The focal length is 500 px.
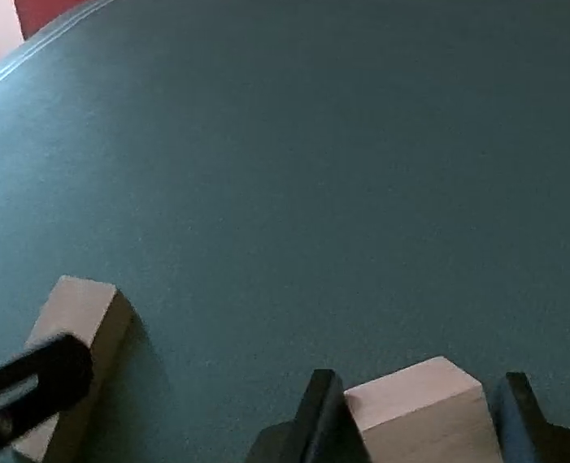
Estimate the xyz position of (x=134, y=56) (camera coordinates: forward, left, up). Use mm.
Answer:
(328, 111, 120)

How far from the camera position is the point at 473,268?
165 millimetres

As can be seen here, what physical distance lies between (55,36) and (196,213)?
31.1cm

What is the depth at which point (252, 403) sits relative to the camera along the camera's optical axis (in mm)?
149

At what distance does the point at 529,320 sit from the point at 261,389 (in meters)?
0.09

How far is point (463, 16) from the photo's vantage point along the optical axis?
28.6cm

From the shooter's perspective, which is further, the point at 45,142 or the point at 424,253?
the point at 45,142

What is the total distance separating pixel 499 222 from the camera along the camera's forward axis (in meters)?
0.18

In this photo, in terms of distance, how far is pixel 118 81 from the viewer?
308 millimetres

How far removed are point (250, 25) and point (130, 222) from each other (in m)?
0.17

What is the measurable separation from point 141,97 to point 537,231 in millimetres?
231

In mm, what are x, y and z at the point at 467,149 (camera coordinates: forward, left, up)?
(206, -78, 37)

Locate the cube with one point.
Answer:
(426,434)

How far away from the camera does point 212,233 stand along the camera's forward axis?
20.1 centimetres

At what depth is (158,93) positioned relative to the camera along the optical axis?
0.935 ft

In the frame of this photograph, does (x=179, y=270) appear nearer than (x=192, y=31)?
Yes

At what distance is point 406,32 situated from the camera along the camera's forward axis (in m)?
0.28

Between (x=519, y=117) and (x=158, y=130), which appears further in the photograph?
(x=158, y=130)
